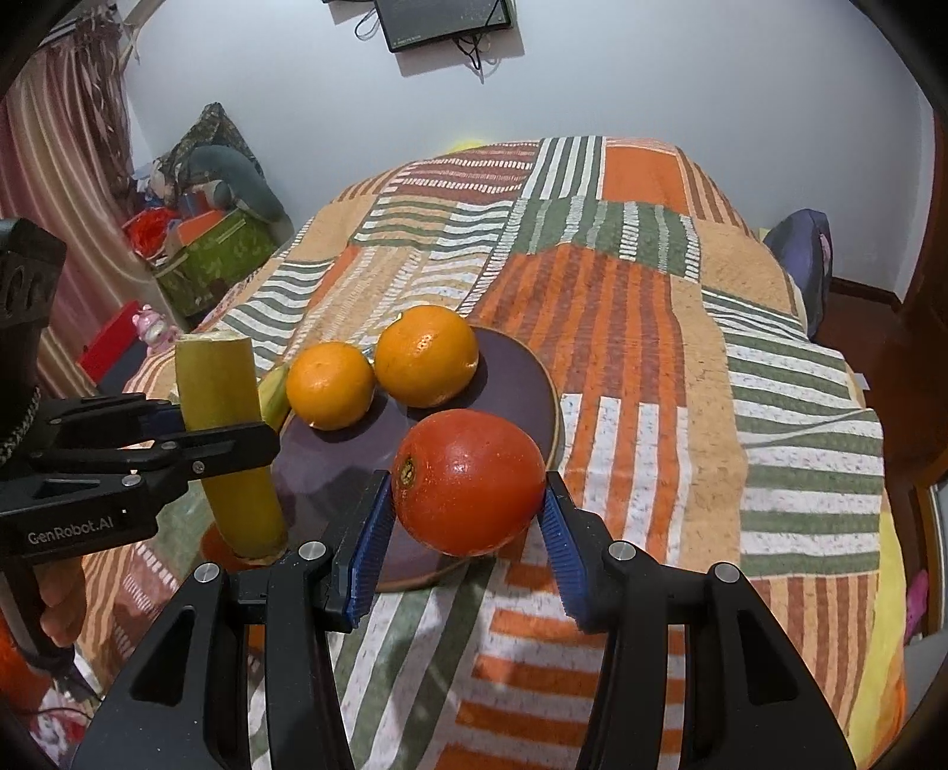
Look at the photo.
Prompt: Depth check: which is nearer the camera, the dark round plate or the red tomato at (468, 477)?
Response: The red tomato

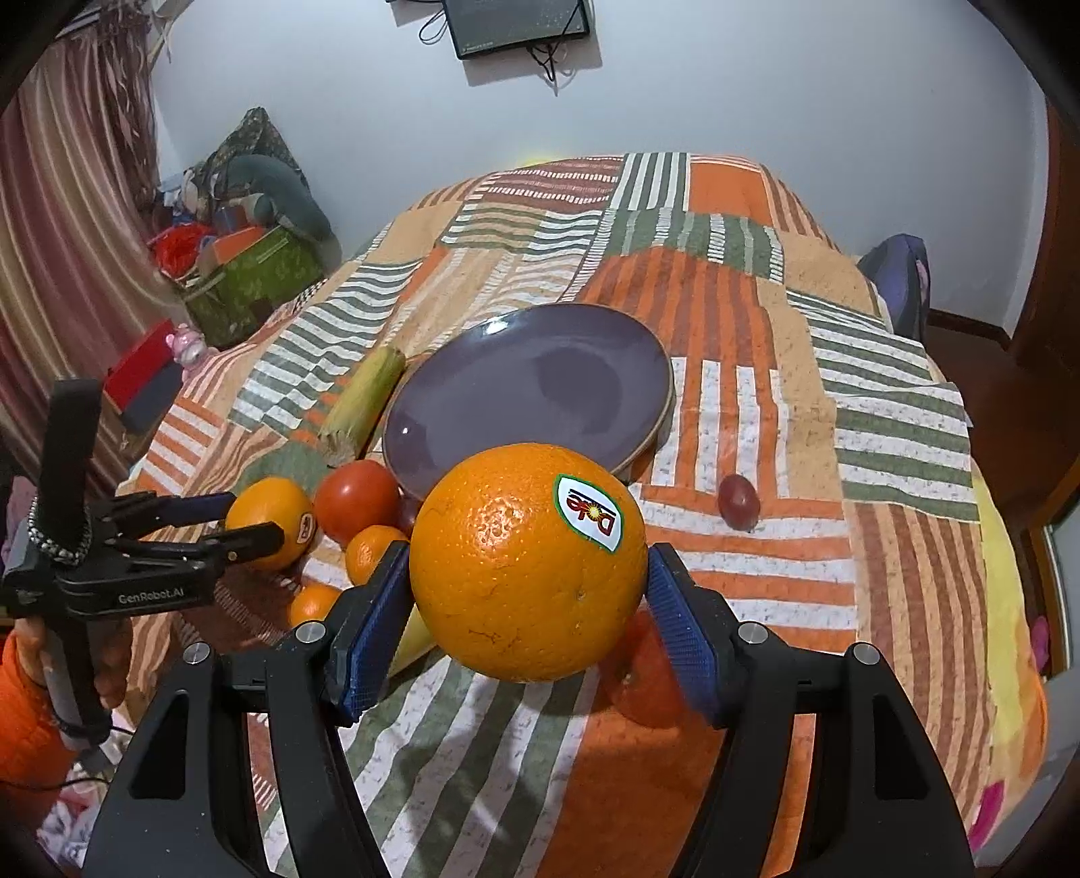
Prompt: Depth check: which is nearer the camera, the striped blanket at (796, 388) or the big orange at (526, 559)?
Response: The big orange

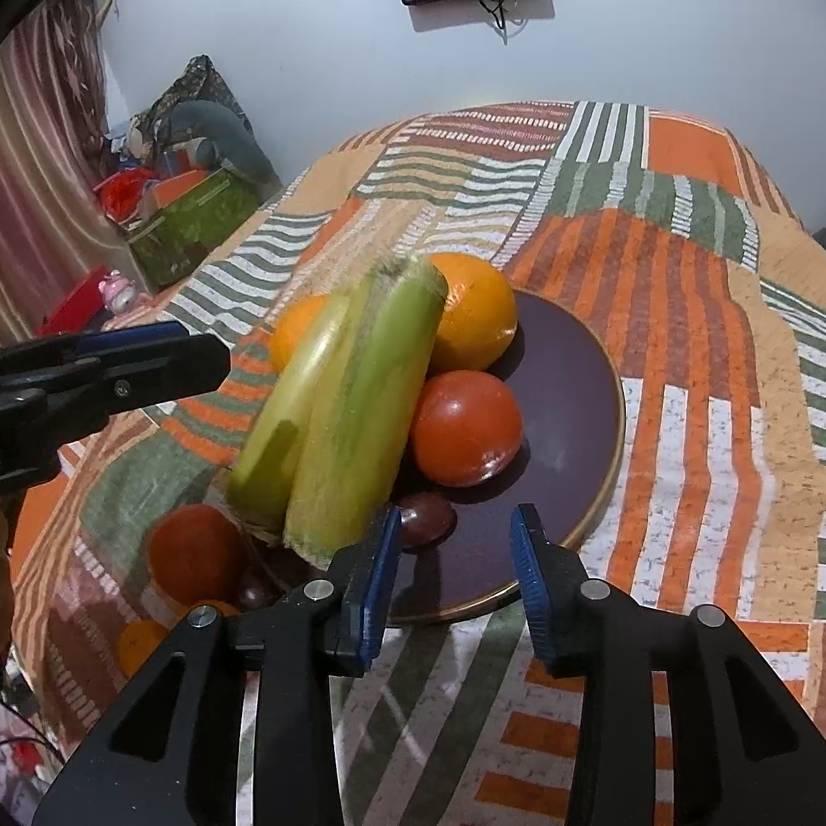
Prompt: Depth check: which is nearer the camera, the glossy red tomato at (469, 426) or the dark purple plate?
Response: The glossy red tomato

